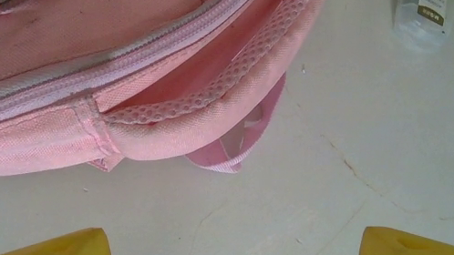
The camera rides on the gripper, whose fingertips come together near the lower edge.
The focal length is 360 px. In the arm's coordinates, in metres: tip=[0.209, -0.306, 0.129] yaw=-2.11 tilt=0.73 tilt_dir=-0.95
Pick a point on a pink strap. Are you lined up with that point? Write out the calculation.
Pink strap: at (222, 157)
Going straight down, the gripper lands at: (168, 212)
Gap right in the image ≈ 0.026 m
Gap up in the image ≈ 0.030 m
Image right, in the arm's axes = (cos(yaw), sin(yaw)) = (cos(-2.11), sin(-2.11)) = (-0.513, -0.858)
Image up, in the arm's axes = (-sin(yaw), cos(yaw)) = (0.858, -0.513)
Move = gap right * image right + gap up * image up = 0.026 * (-0.513, -0.858) + 0.030 * (0.858, -0.513) = (0.012, -0.038) m
New position = tip + move = (0.209, -0.306) + (0.012, -0.038) = (0.221, -0.344) m
Length of the move = sqrt(0.012^2 + (-0.038)^2) = 0.040 m
Lined up (within 0.02 m)? 0.040 >= 0.02, so no
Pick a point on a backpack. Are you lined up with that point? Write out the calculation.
Backpack: at (115, 27)
Going straight down, the gripper lands at: (168, 212)
Gap right in the image ≈ -0.033 m
Gap up in the image ≈ 0.070 m
Image right, in the arm's axes = (cos(yaw), sin(yaw)) = (cos(-2.11), sin(-2.11)) = (-0.513, -0.858)
Image up, in the arm's axes = (-sin(yaw), cos(yaw)) = (0.858, -0.513)
Move = gap right * image right + gap up * image up = -0.033 * (-0.513, -0.858) + 0.070 * (0.858, -0.513) = (0.077, -0.008) m
New position = tip + move = (0.209, -0.306) + (0.077, -0.008) = (0.286, -0.314) m
Length of the move = sqrt(0.077^2 + (-0.008)^2) = 0.077 m
Lined up (within 0.02 m)? 0.077 >= 0.02, so no
